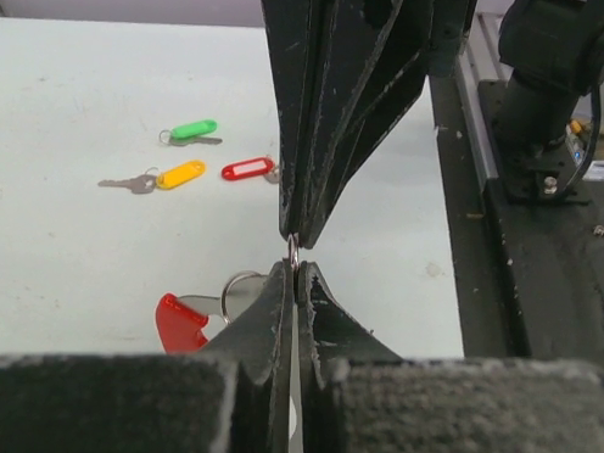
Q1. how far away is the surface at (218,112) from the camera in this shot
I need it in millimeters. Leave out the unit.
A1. 515

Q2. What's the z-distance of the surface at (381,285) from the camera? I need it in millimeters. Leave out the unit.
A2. 353

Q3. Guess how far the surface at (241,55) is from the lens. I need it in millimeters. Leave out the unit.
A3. 610

